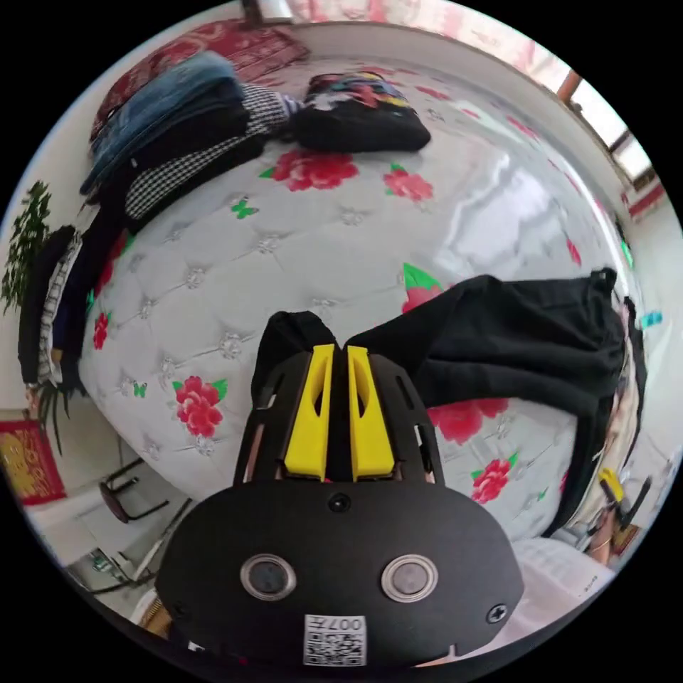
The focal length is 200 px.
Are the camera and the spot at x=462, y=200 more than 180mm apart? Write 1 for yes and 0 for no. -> 1
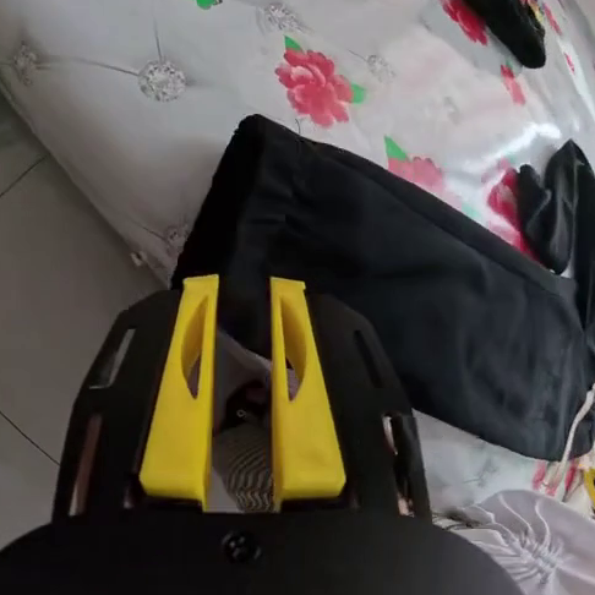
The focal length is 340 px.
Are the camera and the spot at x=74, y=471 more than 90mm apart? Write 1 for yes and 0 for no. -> 0
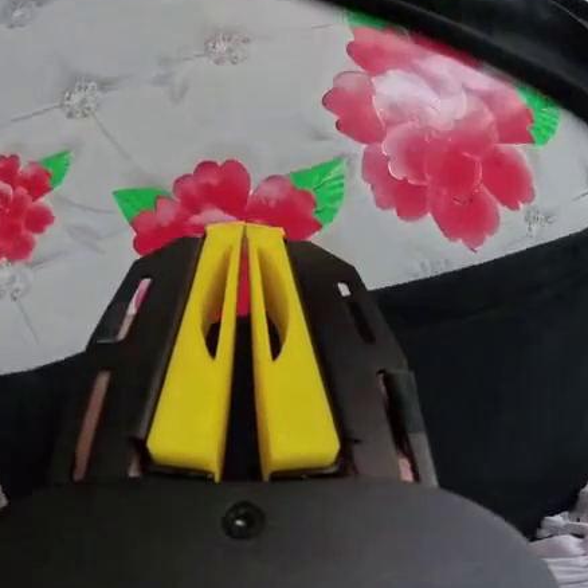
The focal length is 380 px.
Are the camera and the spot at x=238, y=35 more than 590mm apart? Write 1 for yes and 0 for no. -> 0
